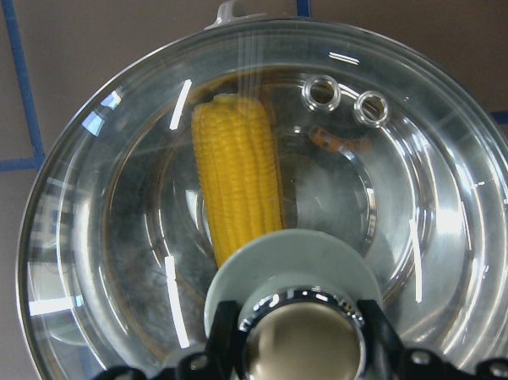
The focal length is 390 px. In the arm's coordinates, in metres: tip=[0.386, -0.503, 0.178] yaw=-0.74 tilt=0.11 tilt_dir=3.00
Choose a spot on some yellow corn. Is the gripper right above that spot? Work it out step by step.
Yellow corn: pixel (232, 137)
Where the gripper would land: (296, 321)
Offset right in the image ≈ -0.038 m
Offset up in the image ≈ 0.072 m
Image right, in the arm's axes = (cos(yaw), sin(yaw)) = (cos(-0.74), sin(-0.74)) = (0.738, -0.674)
Image up, in the arm's axes = (-sin(yaw), cos(yaw)) = (0.674, 0.738)
Move = offset right × image right + offset up × image up = -0.038 × (0.738, -0.674) + 0.072 × (0.674, 0.738) = (0.020, 0.079) m
Target = tip + move = (0.386, -0.503) + (0.020, 0.079) = (0.406, -0.424) m
Length of the move = √(0.020² + 0.079²) = 0.081 m
Lined up (within 0.02 m)? 0.081 ≥ 0.02, so no
